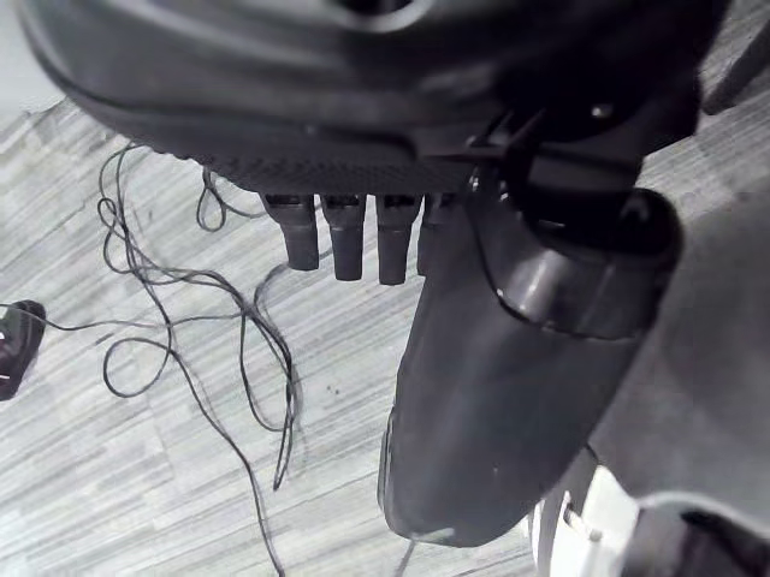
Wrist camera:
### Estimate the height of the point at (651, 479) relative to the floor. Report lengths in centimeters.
48.1 centimetres

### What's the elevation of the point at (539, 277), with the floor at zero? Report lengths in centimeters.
53.2 centimetres

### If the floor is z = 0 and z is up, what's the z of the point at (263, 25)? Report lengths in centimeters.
56.6 centimetres

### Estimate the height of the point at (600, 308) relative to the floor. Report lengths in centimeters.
52.8 centimetres

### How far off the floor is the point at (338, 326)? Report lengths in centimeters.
0.0 centimetres

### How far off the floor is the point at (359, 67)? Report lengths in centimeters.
55.9 centimetres

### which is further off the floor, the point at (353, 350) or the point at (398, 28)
the point at (398, 28)

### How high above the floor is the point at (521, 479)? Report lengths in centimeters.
49.5 centimetres

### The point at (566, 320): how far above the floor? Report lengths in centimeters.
52.8 centimetres

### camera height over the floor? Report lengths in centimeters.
60.0 centimetres

